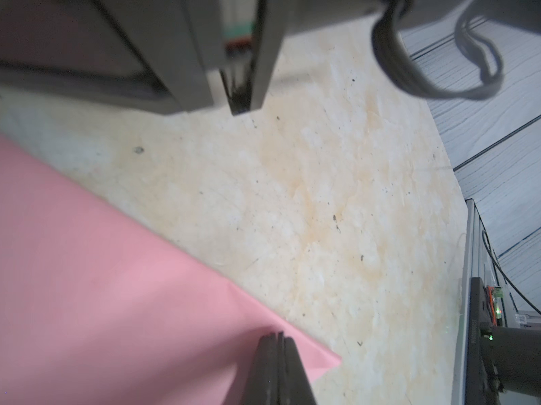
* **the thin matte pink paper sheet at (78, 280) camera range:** 6.1 cm.
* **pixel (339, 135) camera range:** 17.8 cm.
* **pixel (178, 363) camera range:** 7.3 cm.
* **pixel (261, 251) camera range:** 10.4 cm.
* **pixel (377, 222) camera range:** 18.6 cm.
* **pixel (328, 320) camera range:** 12.3 cm.
